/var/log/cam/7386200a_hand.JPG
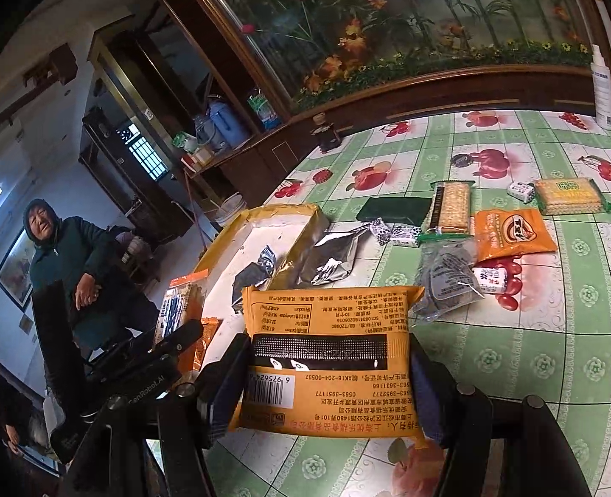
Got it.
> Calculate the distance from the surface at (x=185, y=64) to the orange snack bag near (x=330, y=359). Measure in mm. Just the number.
3052
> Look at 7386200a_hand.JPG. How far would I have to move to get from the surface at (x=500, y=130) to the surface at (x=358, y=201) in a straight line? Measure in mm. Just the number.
312
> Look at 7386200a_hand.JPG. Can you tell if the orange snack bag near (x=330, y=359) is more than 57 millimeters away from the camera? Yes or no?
Yes.
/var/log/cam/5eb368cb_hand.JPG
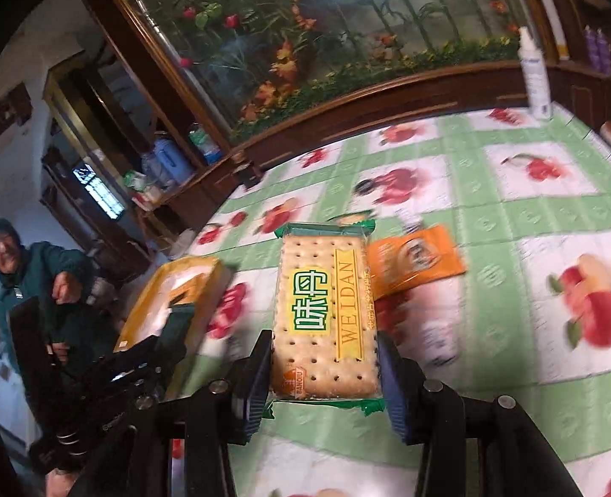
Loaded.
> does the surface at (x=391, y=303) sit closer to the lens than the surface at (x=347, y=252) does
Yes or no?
No.
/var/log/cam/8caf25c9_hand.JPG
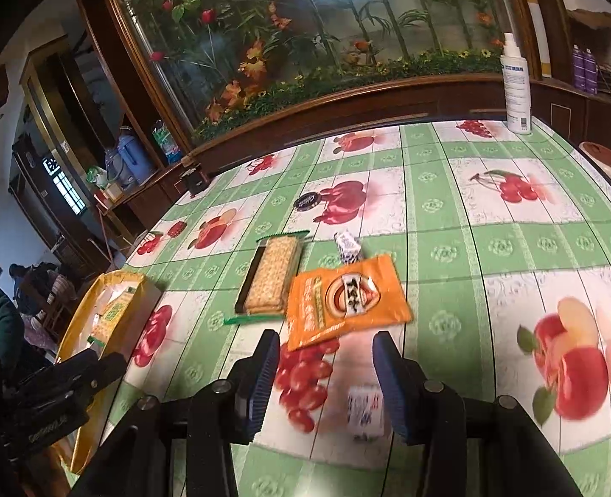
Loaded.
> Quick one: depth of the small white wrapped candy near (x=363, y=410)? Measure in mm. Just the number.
132
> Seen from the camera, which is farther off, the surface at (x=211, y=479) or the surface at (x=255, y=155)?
surface at (x=255, y=155)
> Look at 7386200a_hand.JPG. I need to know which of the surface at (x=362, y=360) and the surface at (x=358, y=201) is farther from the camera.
surface at (x=358, y=201)
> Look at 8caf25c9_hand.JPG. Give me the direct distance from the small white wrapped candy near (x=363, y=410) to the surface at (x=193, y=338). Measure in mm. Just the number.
179
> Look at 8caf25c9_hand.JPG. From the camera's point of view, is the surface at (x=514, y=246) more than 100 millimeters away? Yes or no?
Yes.
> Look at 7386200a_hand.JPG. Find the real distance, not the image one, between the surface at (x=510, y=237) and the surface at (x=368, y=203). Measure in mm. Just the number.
205
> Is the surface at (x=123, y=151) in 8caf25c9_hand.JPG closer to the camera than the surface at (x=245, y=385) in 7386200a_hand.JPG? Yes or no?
No.
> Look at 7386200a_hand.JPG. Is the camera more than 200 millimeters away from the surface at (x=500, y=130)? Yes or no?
Yes.
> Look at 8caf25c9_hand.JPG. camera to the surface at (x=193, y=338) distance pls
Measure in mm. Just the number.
234
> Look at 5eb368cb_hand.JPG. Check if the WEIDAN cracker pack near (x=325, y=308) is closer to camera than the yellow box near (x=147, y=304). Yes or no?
Yes.
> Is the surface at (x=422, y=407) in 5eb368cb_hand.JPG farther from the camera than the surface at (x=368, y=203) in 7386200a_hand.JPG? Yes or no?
No.
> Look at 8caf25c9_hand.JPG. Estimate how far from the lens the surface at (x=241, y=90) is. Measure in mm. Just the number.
1073
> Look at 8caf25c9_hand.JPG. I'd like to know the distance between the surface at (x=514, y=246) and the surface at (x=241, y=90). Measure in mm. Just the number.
1281
